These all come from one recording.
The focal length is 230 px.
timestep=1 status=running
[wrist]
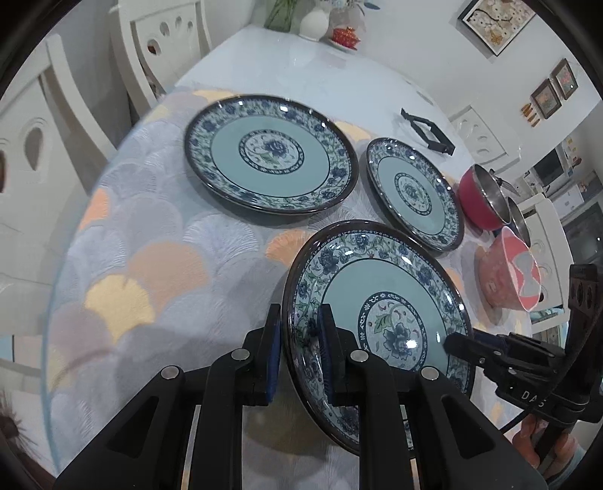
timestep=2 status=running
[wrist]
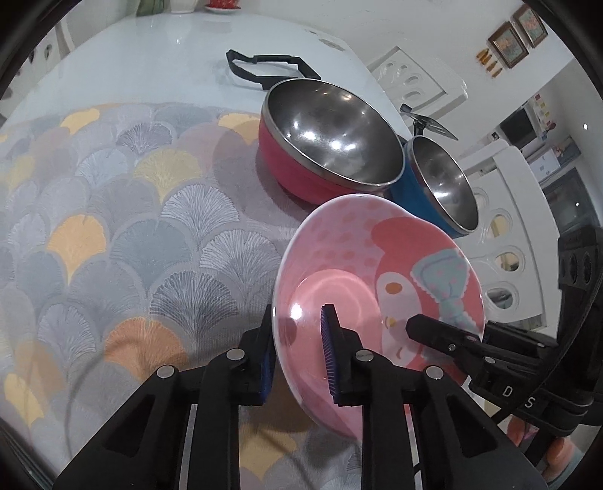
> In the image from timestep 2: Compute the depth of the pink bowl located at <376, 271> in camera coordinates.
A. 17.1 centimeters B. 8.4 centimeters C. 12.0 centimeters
A. 17.1 centimeters
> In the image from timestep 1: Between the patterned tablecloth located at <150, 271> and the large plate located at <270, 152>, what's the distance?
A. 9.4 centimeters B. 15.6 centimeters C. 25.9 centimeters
B. 15.6 centimeters
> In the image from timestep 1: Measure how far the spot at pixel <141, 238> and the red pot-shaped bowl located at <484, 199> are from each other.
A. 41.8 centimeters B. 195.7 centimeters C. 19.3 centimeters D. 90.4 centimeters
A. 41.8 centimeters
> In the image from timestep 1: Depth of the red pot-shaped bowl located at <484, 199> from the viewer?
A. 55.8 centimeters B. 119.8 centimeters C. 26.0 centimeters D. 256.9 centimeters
C. 26.0 centimeters
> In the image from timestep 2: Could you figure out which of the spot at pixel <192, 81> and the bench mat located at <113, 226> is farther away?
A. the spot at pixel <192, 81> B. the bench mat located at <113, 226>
A. the spot at pixel <192, 81>
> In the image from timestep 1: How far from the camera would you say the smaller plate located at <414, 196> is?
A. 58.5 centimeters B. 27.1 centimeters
B. 27.1 centimeters
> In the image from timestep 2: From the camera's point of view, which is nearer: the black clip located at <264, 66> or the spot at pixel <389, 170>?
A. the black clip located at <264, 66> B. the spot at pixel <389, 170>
B. the spot at pixel <389, 170>
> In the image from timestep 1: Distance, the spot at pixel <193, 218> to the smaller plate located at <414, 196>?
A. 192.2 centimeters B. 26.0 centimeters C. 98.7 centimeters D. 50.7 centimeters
B. 26.0 centimeters
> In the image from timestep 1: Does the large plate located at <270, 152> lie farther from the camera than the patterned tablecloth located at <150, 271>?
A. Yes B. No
A. Yes
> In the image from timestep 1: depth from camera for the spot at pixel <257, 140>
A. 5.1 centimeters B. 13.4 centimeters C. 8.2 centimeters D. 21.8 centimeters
D. 21.8 centimeters
